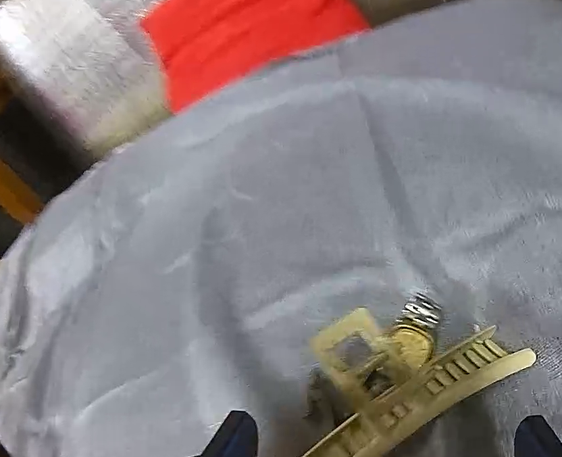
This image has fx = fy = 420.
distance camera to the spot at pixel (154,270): 16.3 inches
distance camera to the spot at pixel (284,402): 7.9 inches
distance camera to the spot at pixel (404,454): 5.7 inches
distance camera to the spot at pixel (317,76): 20.5 inches
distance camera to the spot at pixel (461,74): 12.6 inches
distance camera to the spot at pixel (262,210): 13.8 inches
